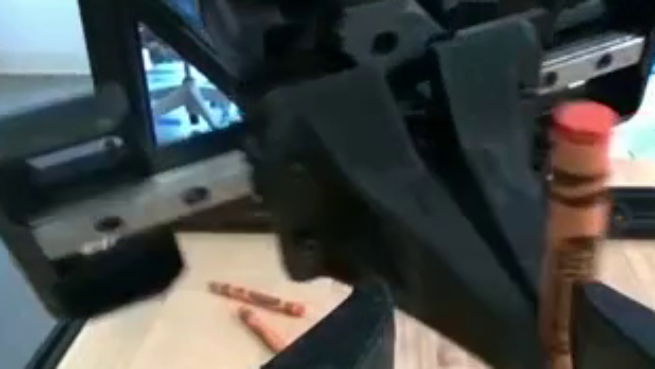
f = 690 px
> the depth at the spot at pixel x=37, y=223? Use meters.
about 0.155 m
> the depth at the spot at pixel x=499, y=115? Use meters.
about 0.155 m
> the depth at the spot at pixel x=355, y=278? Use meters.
about 0.171 m
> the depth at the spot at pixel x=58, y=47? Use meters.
about 3.680 m
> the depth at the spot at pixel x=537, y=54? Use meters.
about 0.165 m
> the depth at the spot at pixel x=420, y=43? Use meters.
about 0.164 m
